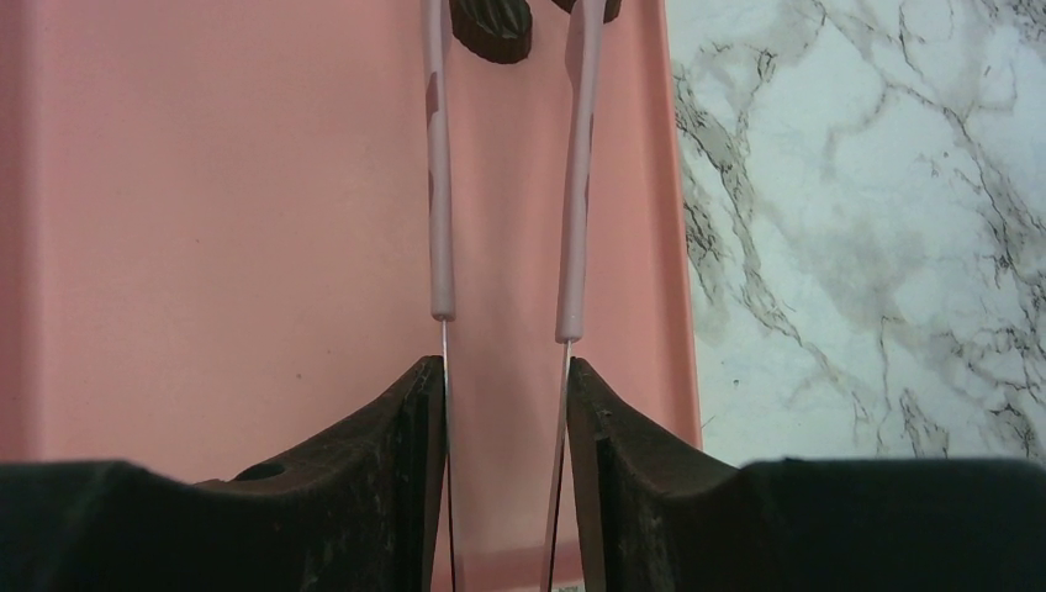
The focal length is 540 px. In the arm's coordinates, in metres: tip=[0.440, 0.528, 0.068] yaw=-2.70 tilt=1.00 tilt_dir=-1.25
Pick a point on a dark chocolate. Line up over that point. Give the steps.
Dark chocolate: pixel (495, 40)
Where the gripper would land: (491, 366)
Offset right in the image ≈ 0.000 m
Offset up in the image ≈ 0.114 m
Image right, in the arm's axes = (cos(yaw), sin(yaw)) = (cos(-2.70), sin(-2.70)) = (-0.904, -0.427)
Image up, in the arm's axes = (-sin(yaw), cos(yaw)) = (0.427, -0.904)
Move = offset right × image right + offset up × image up = 0.000 × (-0.904, -0.427) + 0.114 × (0.427, -0.904) = (0.049, -0.103) m
Goal = tip + move = (0.440, 0.528) + (0.049, -0.103) = (0.489, 0.425) m
Length of the move = √(0.049² + (-0.103)²) = 0.114 m
Lined up before moving (within 0.02 m)? 0.114 ≥ 0.02, so no
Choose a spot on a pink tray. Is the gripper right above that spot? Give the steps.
Pink tray: pixel (216, 212)
Where the gripper would land: (491, 366)
Offset right in the image ≈ -0.093 m
Offset up in the image ≈ 0.052 m
Image right, in the arm's axes = (cos(yaw), sin(yaw)) = (cos(-2.70), sin(-2.70)) = (-0.904, -0.427)
Image up, in the arm's axes = (-sin(yaw), cos(yaw)) = (0.427, -0.904)
Move = offset right × image right + offset up × image up = -0.093 × (-0.904, -0.427) + 0.052 × (0.427, -0.904) = (0.106, -0.007) m
Goal = tip + move = (0.440, 0.528) + (0.106, -0.007) = (0.546, 0.521) m
Length of the move = √(0.106² + (-0.007)²) = 0.106 m
Lined up (within 0.02 m)? 0.106 ≥ 0.02, so no
